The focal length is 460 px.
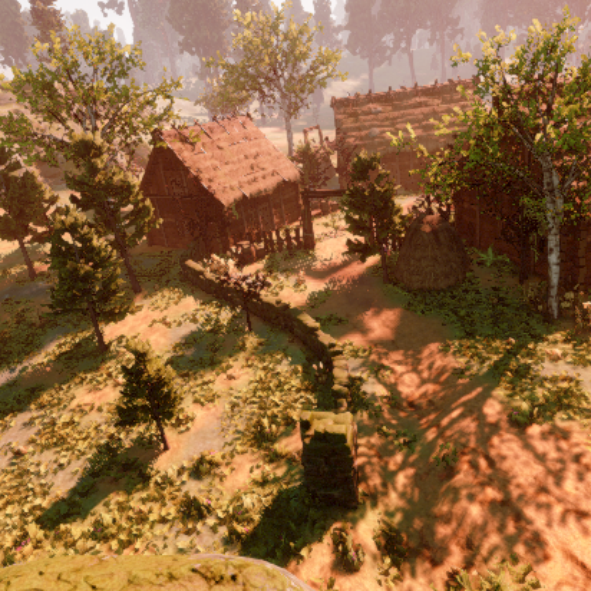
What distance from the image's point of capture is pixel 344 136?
126ft

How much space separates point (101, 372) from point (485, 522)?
1414 cm

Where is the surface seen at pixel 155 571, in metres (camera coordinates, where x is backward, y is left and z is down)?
(-5.43, 1.54, 3.01)

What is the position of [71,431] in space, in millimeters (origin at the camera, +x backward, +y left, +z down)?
(-15528, 7312, 4323)

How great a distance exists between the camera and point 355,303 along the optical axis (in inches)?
830

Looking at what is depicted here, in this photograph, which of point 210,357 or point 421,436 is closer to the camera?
point 421,436

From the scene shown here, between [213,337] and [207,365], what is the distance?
1.89 m

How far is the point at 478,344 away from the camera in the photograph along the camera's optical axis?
1649cm

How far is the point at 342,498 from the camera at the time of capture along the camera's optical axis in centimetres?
1107

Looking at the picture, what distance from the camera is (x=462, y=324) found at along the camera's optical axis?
17.7 m

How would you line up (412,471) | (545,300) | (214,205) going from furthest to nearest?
(214,205) → (545,300) → (412,471)

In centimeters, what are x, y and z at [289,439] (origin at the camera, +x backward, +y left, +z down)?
(-1374, 19, 407)

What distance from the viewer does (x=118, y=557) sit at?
19.3 feet

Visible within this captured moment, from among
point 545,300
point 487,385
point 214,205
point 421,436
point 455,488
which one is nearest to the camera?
point 455,488

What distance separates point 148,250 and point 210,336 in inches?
599

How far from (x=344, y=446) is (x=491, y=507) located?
364 centimetres

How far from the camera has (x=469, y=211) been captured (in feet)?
78.2

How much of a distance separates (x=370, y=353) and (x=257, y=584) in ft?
39.6

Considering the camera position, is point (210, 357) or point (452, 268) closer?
point (210, 357)

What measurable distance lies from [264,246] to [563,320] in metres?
16.6

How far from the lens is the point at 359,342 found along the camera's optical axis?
59.4 feet

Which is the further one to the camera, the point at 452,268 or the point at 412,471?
the point at 452,268

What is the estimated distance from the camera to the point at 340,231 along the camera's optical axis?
3004 cm
